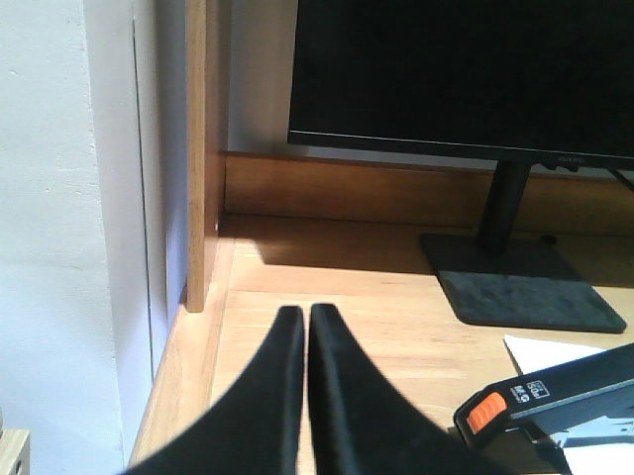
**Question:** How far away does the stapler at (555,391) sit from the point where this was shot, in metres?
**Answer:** Approx. 0.323 m

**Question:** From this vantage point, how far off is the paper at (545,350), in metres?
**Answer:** Approx. 0.449 m

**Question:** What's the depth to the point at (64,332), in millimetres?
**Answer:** Approx. 456 mm

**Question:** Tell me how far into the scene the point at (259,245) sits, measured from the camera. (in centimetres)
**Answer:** Approx. 58.6 cm

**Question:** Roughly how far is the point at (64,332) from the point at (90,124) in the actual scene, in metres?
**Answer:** Approx. 0.203 m

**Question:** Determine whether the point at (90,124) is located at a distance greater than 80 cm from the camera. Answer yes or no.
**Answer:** No

